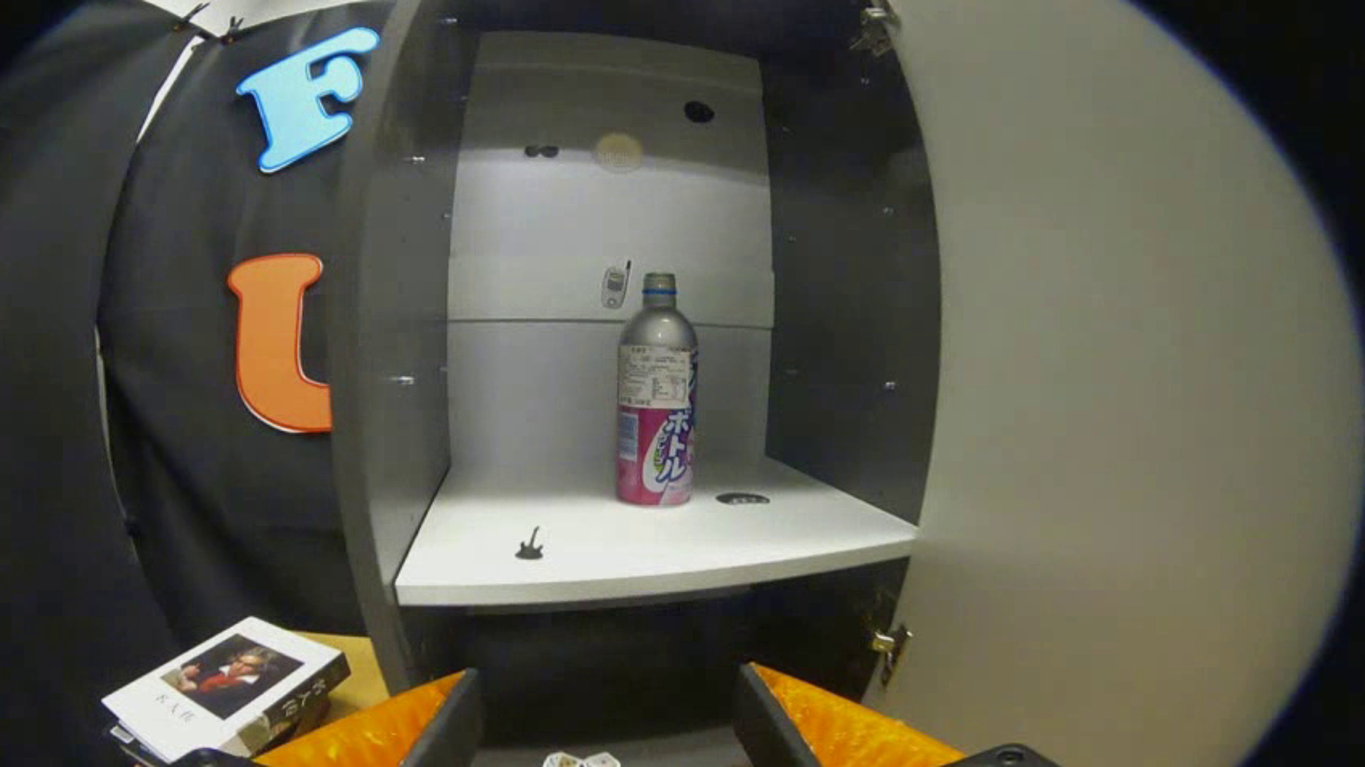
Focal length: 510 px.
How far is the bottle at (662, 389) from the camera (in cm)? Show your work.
Actual span ≈ 6.0 cm
Endpoints: (616, 389), (696, 389)
Span in the image = 696 − 616 = 80 px
Depth = focal length × actual span ÷ span in the image = 510 × 6.0 ÷ 80 = 38.2 cm
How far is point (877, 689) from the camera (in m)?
0.341
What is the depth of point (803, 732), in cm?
10.4
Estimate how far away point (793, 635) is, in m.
0.486
